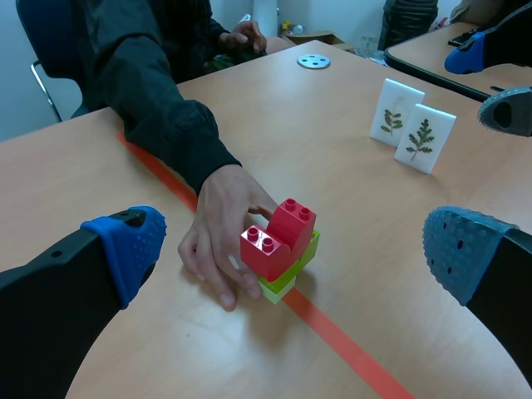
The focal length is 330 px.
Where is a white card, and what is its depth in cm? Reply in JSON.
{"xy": [397, 99], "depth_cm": 46.6}
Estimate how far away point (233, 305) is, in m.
0.313
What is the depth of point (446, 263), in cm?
9.8
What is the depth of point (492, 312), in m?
0.084
